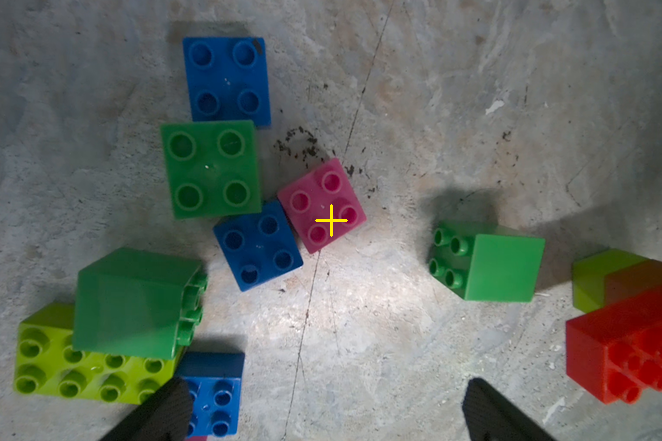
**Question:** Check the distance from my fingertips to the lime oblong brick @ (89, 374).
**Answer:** Looks like 11.5 centimetres.

